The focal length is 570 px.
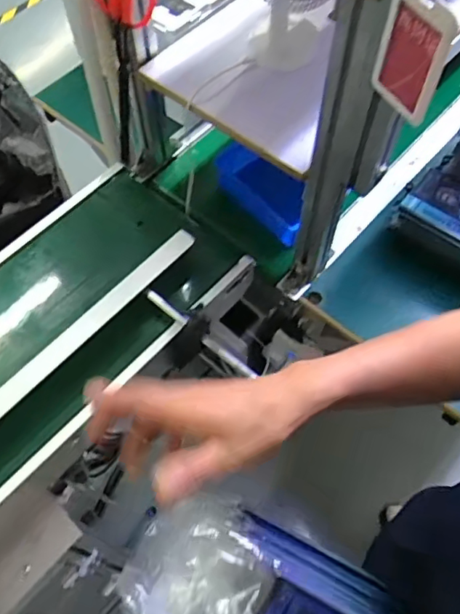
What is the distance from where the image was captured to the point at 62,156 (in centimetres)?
116.0

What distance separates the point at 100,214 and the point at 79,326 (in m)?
0.199

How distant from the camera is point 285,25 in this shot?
2.578 ft

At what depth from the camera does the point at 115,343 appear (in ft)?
2.508

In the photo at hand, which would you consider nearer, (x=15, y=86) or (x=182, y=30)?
(x=182, y=30)

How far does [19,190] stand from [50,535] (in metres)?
1.112

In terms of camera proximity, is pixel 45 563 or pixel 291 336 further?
pixel 291 336

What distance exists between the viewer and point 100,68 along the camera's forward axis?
81.6cm

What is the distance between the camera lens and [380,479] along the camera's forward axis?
136.4cm

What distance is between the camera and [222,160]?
3.143ft

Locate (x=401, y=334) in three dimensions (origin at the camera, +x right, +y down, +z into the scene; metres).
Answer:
(0.133, 0.020, 0.451)

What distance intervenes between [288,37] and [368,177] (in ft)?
0.989

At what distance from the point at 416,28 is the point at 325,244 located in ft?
1.391

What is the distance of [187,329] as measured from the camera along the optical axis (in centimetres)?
71.5

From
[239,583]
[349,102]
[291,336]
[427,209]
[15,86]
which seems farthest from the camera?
[15,86]

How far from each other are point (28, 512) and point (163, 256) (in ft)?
1.235

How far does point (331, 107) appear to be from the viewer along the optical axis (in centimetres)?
62.1

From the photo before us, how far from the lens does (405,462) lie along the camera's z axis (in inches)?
53.72

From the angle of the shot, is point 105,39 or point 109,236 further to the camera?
point 109,236

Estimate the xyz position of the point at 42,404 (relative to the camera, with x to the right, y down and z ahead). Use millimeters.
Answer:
(-245, 127, 747)

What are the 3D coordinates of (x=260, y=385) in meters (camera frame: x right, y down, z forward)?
(0.022, 0.057, 0.421)

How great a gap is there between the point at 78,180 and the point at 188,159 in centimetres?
30.0

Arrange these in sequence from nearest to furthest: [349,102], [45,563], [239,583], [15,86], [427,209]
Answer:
[239,583] → [349,102] → [45,563] → [427,209] → [15,86]
